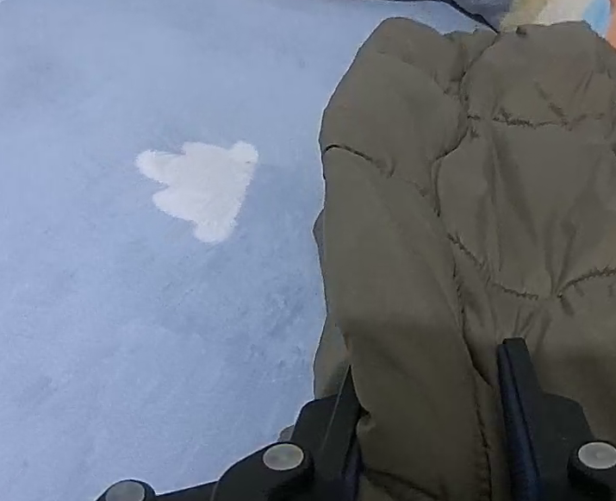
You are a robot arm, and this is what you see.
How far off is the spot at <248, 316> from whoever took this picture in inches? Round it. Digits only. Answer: 11
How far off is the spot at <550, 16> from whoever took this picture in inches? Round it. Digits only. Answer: 17
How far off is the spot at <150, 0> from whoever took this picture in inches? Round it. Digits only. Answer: 18
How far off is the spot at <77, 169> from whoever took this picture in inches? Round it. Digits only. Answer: 12
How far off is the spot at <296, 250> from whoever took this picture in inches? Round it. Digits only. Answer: 12
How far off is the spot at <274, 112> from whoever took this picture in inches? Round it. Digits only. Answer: 15
